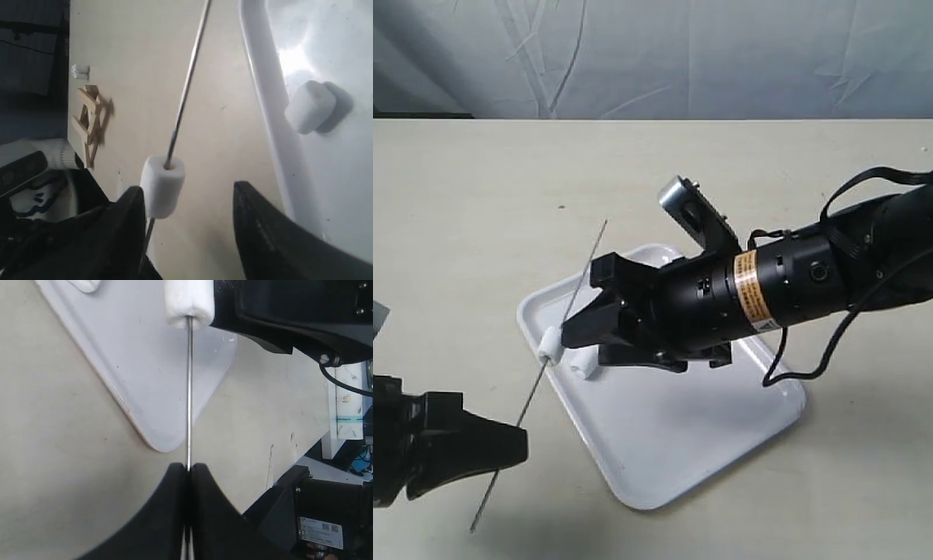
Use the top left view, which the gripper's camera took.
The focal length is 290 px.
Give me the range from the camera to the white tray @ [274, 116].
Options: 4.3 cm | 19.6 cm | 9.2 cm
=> 19.6 cm
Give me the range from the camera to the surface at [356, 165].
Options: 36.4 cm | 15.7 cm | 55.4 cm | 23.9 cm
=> 15.7 cm
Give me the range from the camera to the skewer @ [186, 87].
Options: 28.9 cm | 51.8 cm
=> 28.9 cm
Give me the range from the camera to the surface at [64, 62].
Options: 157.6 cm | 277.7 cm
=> 157.6 cm
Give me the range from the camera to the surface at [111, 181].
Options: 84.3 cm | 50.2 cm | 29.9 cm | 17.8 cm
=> 50.2 cm
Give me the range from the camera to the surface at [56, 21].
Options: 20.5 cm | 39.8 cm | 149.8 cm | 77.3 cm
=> 149.8 cm
